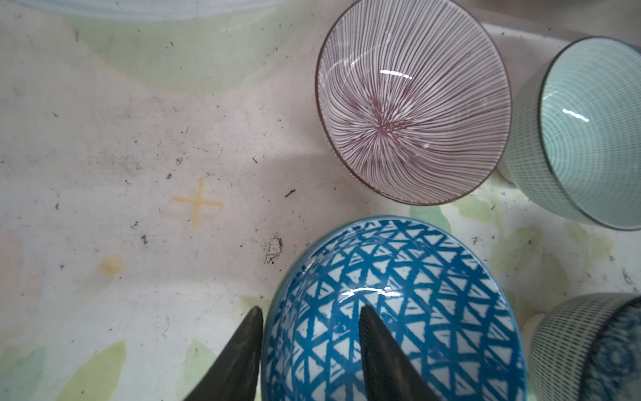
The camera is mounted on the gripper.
**Question:** camera to pixel 207,154 distance pls
**Answer:** 0.158 metres

**Question:** How far is pixel 569,269 located from pixel 302,238?
**Answer:** 0.231 metres

**Question:** What is the depth value of pixel 340,88?
**Answer:** 0.151 metres

**Question:** How far away does pixel 302,238 sit from the point where this was shot?
**Answer:** 0.163 metres

**Question:** For pixel 562,202 and pixel 569,269, whose distance to the camera is larger?
**Answer:** Pixel 569,269

**Question:** From the camera's point of view, how much farther is pixel 553,15 than pixel 471,85?
**Answer:** 0.070 metres

